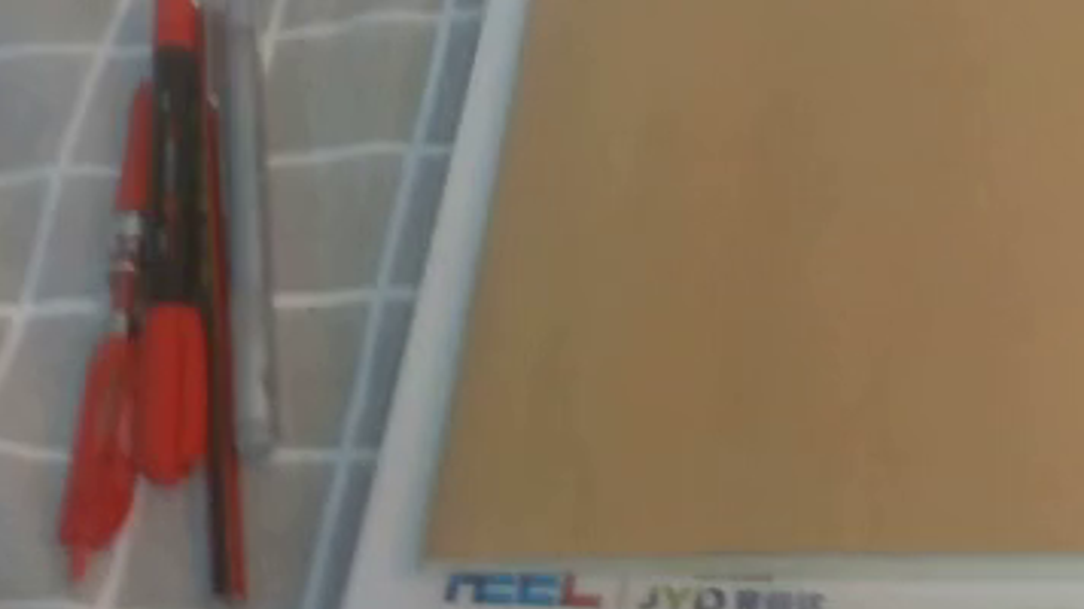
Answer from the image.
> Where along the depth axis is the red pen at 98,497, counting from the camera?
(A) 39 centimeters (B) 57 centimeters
A
